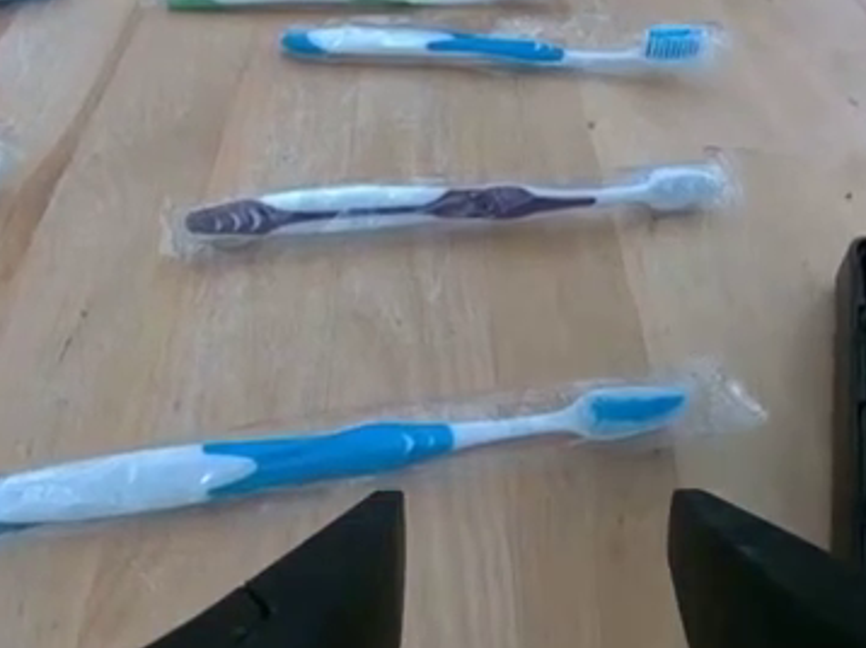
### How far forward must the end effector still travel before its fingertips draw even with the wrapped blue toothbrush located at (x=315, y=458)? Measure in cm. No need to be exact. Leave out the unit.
8

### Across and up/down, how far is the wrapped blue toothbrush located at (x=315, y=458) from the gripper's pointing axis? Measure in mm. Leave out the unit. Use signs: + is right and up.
(-47, -29)

